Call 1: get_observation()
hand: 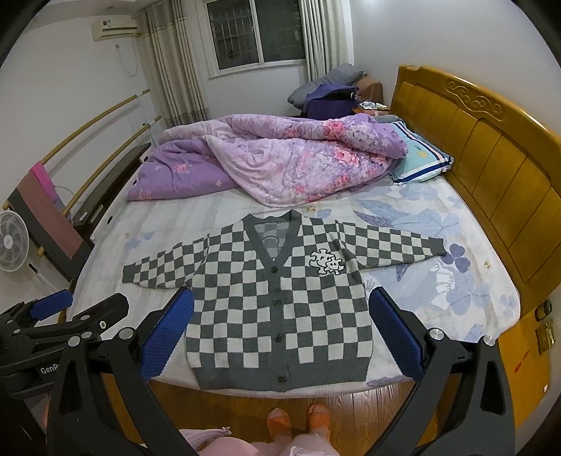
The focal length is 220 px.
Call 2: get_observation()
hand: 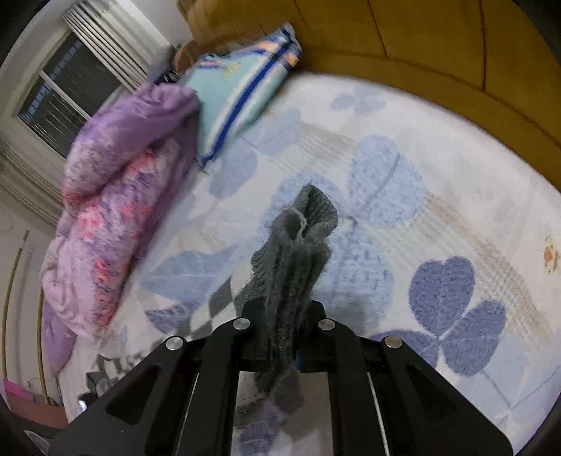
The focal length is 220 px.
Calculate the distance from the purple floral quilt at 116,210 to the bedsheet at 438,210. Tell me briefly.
Looks like 23.0 inches.
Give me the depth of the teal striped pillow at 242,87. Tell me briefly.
About 16.2 inches.
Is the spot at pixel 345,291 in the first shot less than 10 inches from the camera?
no
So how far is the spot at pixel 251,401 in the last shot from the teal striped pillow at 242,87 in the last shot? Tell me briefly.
Around 22.7 inches, point to point.
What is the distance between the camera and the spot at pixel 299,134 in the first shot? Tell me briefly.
About 43.3 inches from the camera.
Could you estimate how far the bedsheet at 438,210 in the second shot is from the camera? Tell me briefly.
Somewhere near 8.3 inches.
